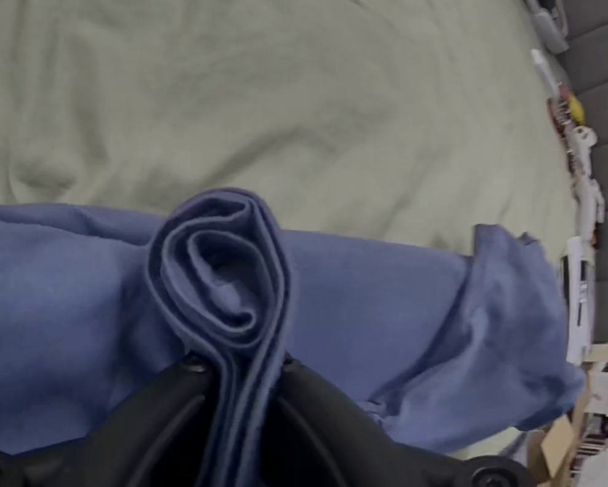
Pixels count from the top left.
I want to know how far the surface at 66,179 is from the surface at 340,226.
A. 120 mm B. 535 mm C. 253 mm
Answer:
A
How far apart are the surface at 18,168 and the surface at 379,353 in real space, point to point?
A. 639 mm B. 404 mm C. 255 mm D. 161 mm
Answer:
D
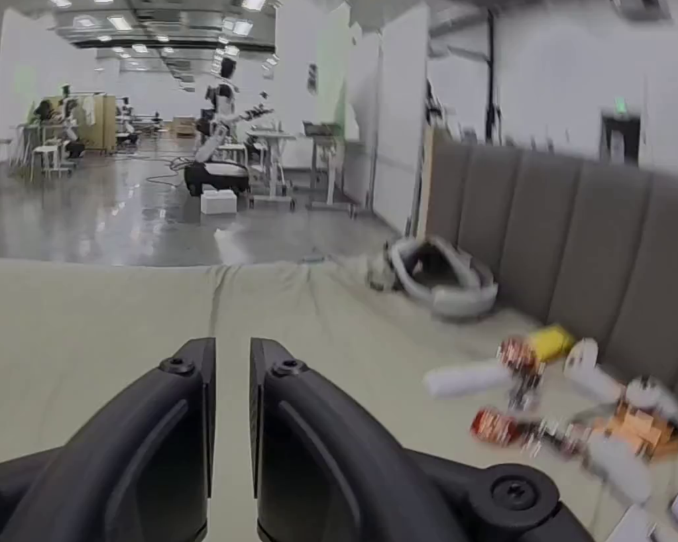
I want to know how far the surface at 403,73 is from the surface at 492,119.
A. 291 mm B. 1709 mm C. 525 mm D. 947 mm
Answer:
B
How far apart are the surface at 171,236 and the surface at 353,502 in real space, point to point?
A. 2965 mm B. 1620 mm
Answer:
A
